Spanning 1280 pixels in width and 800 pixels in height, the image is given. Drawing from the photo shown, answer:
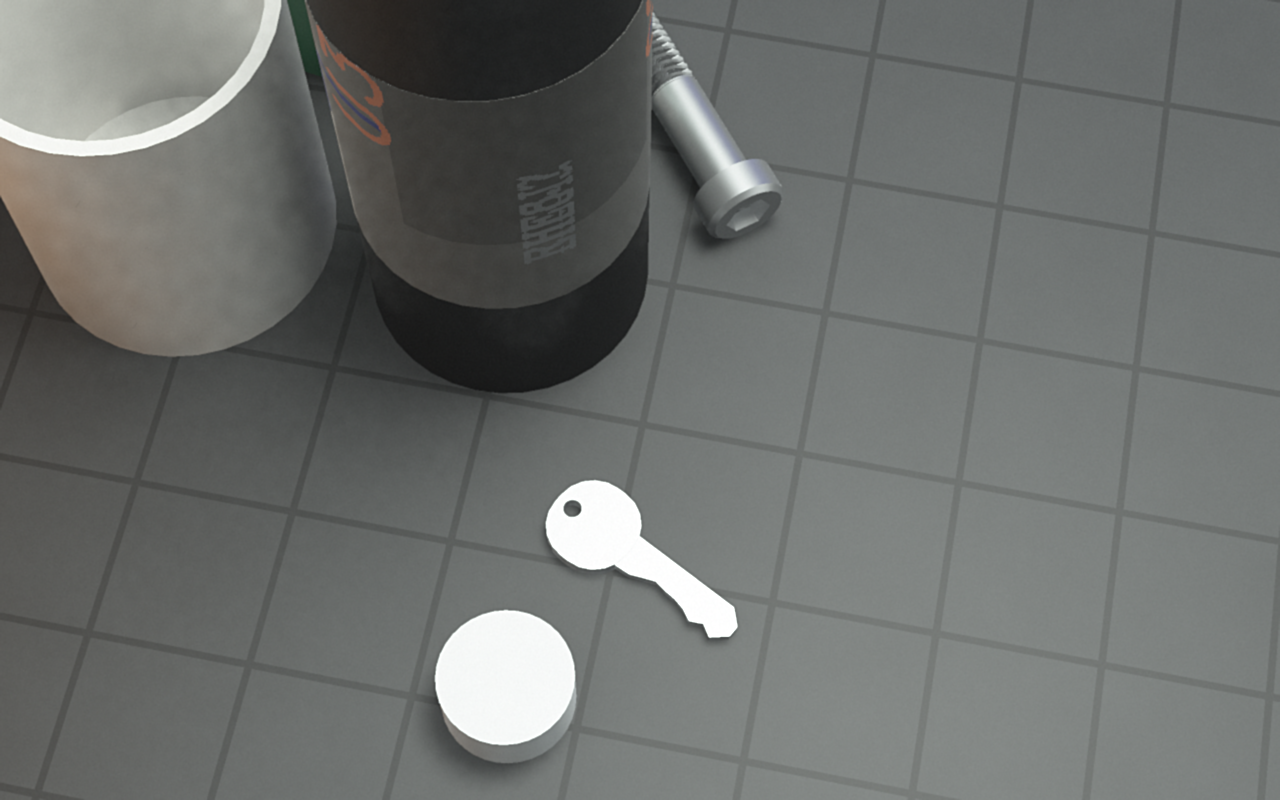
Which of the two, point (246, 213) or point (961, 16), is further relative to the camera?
point (961, 16)

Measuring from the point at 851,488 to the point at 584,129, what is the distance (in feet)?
0.374

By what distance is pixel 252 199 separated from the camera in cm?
42.5

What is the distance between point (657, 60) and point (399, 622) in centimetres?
13.6

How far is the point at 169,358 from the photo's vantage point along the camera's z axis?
466mm

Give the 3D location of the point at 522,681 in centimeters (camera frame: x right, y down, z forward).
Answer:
(-2.3, 5.4, 42.2)

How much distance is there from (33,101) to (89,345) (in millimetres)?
53

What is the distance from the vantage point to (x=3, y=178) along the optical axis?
41.3 centimetres

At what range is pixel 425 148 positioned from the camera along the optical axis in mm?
374

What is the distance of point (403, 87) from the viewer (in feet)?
1.174

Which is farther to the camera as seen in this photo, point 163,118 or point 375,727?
point 163,118

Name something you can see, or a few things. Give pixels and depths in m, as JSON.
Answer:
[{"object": "key", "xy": [626, 552], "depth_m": 0.444}]

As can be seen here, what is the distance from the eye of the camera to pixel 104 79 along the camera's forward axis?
47.2 centimetres

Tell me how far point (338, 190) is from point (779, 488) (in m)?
0.119

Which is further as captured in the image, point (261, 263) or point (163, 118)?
point (163, 118)

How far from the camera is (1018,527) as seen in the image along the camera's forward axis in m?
0.450

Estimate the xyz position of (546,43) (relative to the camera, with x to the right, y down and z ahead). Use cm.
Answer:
(-1.5, -5.7, 34.7)

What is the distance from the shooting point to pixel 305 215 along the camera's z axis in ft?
1.480
